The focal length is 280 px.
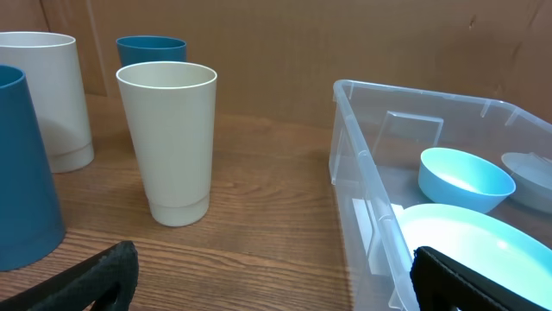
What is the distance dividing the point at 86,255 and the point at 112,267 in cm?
25.1

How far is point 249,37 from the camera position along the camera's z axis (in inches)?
21.21

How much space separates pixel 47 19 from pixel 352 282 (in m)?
0.731

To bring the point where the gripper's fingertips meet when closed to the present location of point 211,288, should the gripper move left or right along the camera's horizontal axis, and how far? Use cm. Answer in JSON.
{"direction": "left", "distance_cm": 6.0}

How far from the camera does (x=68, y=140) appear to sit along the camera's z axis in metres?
0.363

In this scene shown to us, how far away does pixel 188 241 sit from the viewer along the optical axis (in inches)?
12.00

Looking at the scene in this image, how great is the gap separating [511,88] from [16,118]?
74.1 cm

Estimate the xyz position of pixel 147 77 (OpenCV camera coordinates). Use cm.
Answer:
(-13.3, -8.1, 28.6)

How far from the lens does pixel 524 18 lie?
1.571ft

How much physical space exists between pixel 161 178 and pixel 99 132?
291mm

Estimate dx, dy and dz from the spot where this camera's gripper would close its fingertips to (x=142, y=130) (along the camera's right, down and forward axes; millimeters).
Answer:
(-119, -57, 154)

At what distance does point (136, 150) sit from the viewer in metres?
0.274

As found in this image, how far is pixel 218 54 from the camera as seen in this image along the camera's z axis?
0.561m

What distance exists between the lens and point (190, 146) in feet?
0.876

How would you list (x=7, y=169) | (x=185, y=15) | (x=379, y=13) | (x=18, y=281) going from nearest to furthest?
(x=7, y=169) → (x=18, y=281) → (x=379, y=13) → (x=185, y=15)

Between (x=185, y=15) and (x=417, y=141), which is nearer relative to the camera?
(x=417, y=141)

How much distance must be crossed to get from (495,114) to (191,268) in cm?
47.0

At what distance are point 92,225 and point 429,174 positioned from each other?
0.423m

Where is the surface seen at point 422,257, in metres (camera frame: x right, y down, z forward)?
(0.047, 0.033, 0.090)

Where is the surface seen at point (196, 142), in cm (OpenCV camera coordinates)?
(-7.8, -1.3, 26.9)

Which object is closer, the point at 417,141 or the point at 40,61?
the point at 40,61

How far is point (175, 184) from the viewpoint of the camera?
286mm

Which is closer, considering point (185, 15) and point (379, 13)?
point (379, 13)

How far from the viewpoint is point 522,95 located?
0.544 meters

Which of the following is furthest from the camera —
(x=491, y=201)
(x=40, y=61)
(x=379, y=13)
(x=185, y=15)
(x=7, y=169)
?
(x=185, y=15)

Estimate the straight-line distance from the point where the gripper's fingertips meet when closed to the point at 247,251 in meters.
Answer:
0.220

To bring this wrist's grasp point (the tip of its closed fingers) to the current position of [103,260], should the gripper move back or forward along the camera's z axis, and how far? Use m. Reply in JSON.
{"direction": "back", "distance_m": 0.018}
